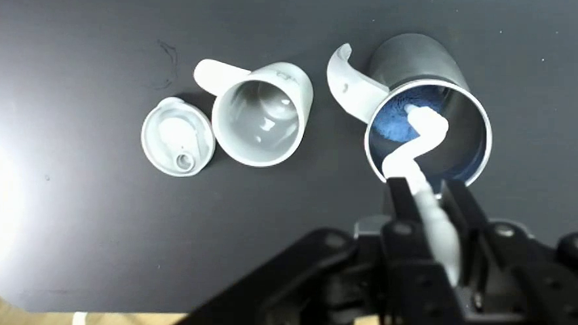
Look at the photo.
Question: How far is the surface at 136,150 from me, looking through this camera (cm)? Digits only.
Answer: 62.1

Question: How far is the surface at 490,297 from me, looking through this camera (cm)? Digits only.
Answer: 11.7

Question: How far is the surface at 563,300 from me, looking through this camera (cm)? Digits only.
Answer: 8.8

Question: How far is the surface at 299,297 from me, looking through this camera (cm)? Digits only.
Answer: 10.2

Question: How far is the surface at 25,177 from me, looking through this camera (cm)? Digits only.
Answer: 66.3

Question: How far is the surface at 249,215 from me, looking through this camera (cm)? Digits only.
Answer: 62.8

